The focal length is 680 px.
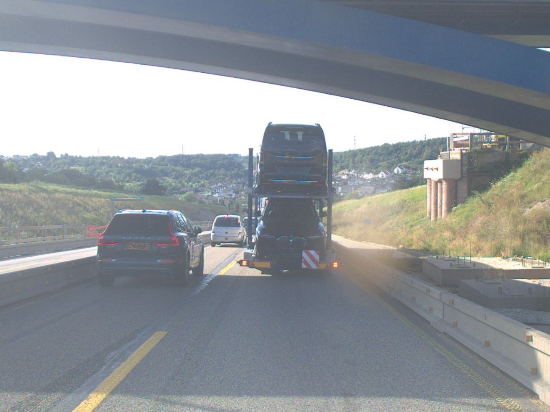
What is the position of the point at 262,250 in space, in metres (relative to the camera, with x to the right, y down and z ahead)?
(-0.30, 1.07, 16.94)

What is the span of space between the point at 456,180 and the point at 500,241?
1898 cm

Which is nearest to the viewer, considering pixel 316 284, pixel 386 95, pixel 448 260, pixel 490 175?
pixel 316 284

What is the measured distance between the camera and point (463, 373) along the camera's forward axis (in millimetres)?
6752

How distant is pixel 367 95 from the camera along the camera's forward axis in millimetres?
19956

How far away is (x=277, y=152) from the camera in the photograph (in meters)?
17.3

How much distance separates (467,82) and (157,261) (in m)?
7.84

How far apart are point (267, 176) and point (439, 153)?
112 feet

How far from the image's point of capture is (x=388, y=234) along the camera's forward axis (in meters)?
42.8

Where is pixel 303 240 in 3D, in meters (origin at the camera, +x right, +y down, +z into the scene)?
(0.71, 0.80, 16.72)

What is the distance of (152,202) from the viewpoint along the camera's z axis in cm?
1343

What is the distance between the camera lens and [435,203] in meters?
48.6

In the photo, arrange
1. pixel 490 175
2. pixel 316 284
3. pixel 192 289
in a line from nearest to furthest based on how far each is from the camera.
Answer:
pixel 192 289, pixel 316 284, pixel 490 175

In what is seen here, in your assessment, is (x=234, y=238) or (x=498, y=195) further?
(x=498, y=195)

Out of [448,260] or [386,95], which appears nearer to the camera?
[386,95]

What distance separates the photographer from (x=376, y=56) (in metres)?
14.5

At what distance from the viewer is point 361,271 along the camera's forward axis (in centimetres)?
1820

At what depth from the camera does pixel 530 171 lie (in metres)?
39.1

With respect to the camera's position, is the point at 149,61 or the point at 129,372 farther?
the point at 149,61

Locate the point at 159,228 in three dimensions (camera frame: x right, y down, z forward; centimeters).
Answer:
(-231, 42, 1366)

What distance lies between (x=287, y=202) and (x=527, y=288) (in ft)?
22.0

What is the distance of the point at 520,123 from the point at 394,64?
626 cm

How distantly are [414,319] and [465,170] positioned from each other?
119 ft
